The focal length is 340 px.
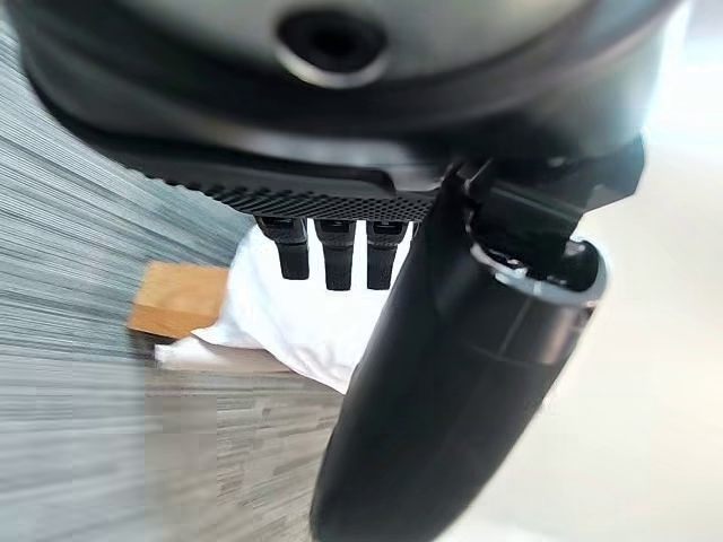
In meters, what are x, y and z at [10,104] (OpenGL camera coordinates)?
(-0.529, 0.260, -0.480)

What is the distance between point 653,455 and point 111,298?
131.7cm

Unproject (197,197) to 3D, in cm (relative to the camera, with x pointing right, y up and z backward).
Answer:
(-41.3, 20.0, -78.6)

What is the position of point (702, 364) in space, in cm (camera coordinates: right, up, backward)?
(82.3, -20.3, -86.1)

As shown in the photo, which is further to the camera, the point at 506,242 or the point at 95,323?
the point at 95,323

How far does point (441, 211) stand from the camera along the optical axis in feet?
0.208

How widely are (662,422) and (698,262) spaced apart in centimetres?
42.8

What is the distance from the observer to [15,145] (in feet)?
1.636

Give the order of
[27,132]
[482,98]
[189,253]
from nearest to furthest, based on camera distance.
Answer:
[482,98] → [27,132] → [189,253]

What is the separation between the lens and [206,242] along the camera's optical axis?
845mm

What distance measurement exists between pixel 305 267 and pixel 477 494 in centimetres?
12.2

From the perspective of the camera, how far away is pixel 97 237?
2.075 ft

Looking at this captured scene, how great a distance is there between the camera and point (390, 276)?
178mm

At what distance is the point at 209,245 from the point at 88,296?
10.68 inches

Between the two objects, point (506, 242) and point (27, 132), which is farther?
point (27, 132)

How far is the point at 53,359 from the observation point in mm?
618

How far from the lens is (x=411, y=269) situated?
0.064 metres

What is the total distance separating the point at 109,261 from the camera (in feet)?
2.172

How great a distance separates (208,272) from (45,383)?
0.341 m

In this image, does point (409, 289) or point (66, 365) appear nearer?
point (409, 289)

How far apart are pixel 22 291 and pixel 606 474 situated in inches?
52.24

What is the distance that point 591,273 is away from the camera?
59 millimetres

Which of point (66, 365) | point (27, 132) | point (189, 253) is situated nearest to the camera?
point (27, 132)
